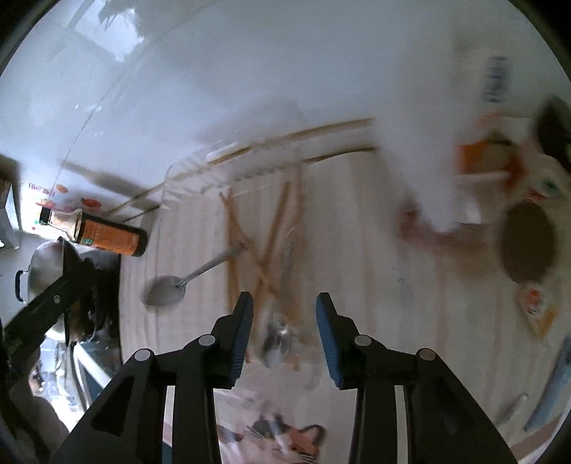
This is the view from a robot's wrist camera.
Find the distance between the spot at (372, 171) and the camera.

The depth is 225 millimeters.

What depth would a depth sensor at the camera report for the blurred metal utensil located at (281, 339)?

About 233 millimeters.

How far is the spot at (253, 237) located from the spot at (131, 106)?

Close to 215 millimeters.

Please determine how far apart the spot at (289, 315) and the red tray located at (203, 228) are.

The camera can't see the red tray from here.

